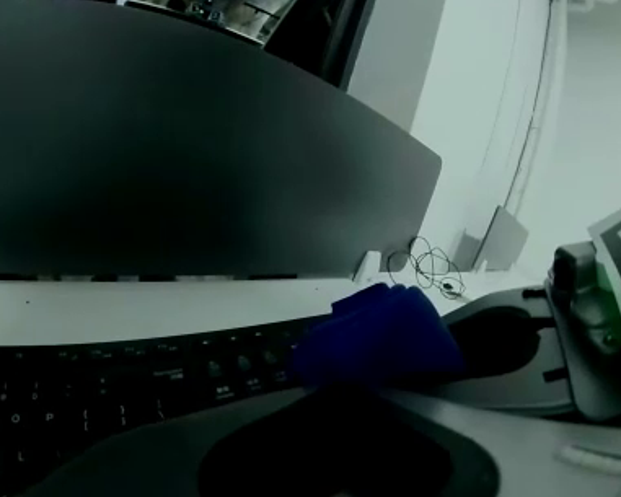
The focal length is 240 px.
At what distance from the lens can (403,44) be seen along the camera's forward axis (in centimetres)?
45.0

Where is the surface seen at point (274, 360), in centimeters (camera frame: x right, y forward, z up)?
(-2.6, 16.1, -7.8)

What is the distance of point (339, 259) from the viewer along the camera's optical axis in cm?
37.5

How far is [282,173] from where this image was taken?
0.27 m

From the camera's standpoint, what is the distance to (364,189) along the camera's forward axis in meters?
0.34

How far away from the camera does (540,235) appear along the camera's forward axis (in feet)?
3.20

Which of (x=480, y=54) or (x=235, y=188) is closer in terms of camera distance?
(x=235, y=188)

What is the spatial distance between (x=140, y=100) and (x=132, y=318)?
0.19 metres

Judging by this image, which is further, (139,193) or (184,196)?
(184,196)

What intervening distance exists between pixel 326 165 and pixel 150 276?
0.24m

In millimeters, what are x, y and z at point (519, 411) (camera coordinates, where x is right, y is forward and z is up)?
(84, 67, -67)

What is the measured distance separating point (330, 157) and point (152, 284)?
25.3 centimetres

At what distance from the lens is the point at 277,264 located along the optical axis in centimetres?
32.0

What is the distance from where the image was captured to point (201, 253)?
260mm

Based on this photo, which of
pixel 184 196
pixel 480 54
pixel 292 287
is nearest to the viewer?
pixel 184 196

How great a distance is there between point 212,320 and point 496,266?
3.464 ft

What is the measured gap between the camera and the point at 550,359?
0.07 m

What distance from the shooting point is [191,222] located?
0.794ft

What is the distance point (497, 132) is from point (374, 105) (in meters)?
0.62

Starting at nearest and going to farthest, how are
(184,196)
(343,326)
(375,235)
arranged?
1. (343,326)
2. (184,196)
3. (375,235)

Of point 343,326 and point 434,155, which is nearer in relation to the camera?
point 343,326

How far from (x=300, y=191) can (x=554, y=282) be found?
0.853 feet

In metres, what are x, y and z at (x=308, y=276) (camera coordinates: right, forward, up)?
(-0.003, 0.362, -0.041)
